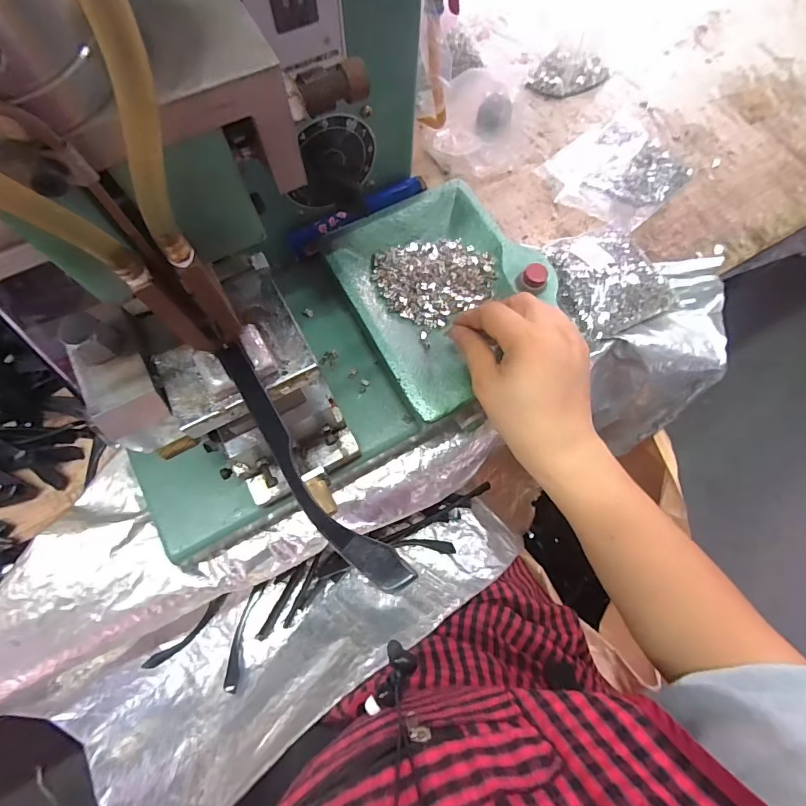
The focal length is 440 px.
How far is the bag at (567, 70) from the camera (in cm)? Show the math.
Endpoints: (532, 70), (607, 79)
Actual size ≈ 9.4 cm
Size in pixels = √((607 - 532)² + (79 - 70)²) = 76 px
Distance from the camera = focal length · actual size / size in pixels = 440 · 9.4 / 76 = 54.4 cm
